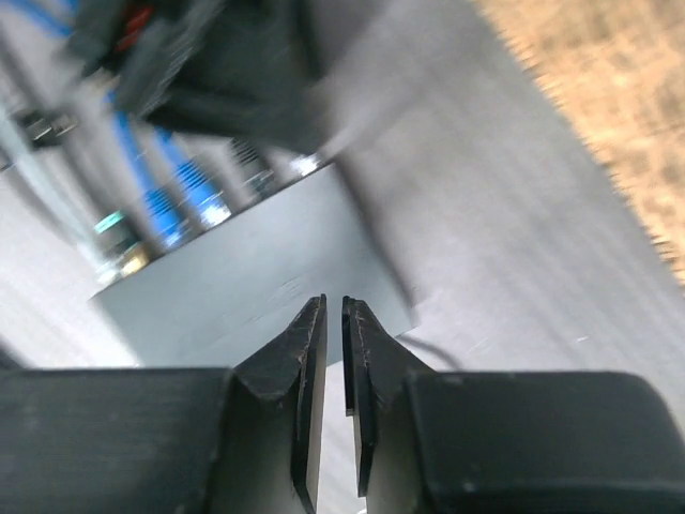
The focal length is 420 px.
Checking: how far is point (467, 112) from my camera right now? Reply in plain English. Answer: 21.6 cm, roughly.
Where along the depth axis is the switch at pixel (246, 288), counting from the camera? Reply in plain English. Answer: I'd say 23.0 cm.
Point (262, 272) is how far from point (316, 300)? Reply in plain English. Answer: Best guess: 9.6 cm.
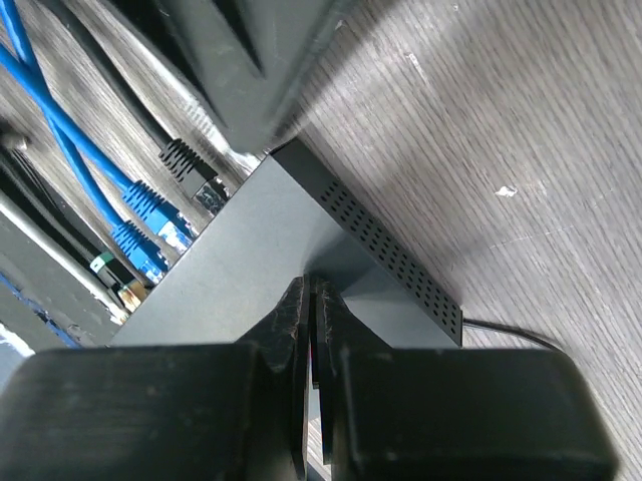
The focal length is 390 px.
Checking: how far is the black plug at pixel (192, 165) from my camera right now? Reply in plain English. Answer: 16.2 cm, roughly.
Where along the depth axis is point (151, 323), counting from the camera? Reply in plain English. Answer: I'd say 17.6 cm.
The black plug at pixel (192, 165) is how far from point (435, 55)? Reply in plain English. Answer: Best guess: 10.1 cm.
